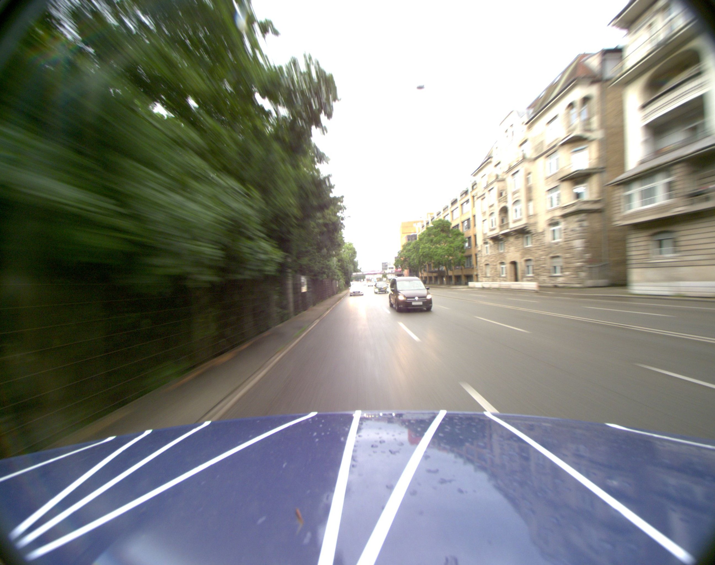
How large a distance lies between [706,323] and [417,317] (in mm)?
8592

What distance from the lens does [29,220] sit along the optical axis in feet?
6.14

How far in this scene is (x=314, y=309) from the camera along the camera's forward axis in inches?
588

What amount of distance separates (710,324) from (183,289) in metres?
13.6

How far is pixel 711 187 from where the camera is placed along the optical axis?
1367cm

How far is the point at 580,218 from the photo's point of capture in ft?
71.6

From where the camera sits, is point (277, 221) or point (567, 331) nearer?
point (277, 221)

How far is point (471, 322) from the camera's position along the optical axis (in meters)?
9.26

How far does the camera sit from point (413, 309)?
13851 mm

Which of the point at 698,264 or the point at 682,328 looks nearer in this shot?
the point at 682,328

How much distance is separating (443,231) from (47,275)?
57103mm

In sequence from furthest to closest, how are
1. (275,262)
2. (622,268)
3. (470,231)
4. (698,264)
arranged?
(470,231), (622,268), (698,264), (275,262)

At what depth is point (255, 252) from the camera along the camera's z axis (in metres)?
5.08

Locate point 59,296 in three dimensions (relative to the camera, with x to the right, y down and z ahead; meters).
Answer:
(-3.45, 0.12, 2.89)

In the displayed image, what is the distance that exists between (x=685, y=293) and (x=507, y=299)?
7.96m

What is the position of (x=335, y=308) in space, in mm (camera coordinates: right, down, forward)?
(-1527, 1541, 16531)

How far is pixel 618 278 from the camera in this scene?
2195 centimetres

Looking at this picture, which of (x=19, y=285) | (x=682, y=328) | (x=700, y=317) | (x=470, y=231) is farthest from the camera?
(x=470, y=231)

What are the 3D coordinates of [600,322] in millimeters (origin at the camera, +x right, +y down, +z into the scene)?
(7995, 1223, 8299)

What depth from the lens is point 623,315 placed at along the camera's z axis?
932 centimetres

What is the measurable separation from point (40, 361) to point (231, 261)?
445 centimetres

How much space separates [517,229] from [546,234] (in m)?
3.66

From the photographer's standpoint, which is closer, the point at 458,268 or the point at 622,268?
the point at 622,268
